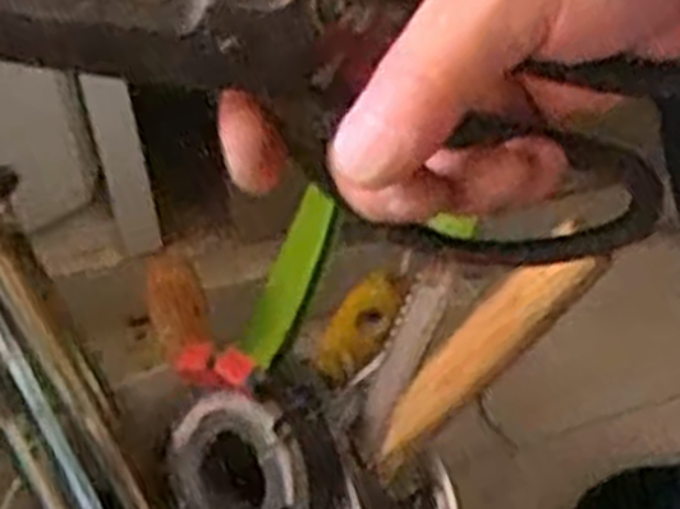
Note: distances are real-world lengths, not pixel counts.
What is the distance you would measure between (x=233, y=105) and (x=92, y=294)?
0.487m

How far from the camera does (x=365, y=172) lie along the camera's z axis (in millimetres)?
267

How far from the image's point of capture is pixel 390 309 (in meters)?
0.553

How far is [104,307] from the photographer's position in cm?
76.4

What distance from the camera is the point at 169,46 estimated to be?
279mm

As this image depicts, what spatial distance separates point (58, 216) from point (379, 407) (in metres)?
0.328

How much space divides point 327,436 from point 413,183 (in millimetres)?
275

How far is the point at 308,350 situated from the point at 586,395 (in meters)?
0.253

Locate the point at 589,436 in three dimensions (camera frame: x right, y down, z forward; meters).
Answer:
(0.170, 0.124, 0.756)

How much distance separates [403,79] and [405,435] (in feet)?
0.982

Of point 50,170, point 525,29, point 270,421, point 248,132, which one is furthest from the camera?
point 50,170

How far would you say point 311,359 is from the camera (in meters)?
0.585

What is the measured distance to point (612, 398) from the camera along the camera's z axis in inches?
29.67

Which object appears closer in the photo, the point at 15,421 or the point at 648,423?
the point at 15,421

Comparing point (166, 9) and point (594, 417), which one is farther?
point (594, 417)

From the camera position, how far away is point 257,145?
0.970 feet

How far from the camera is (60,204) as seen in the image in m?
0.762

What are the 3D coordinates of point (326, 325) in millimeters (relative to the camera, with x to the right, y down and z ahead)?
(-7, 36, 575)

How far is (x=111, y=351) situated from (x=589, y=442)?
335 millimetres

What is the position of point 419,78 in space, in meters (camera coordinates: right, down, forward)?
(0.019, -0.042, 0.261)

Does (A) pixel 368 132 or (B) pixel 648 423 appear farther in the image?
(B) pixel 648 423

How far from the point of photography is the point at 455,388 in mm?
524

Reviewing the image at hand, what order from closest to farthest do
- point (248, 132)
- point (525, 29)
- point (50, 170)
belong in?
point (525, 29), point (248, 132), point (50, 170)
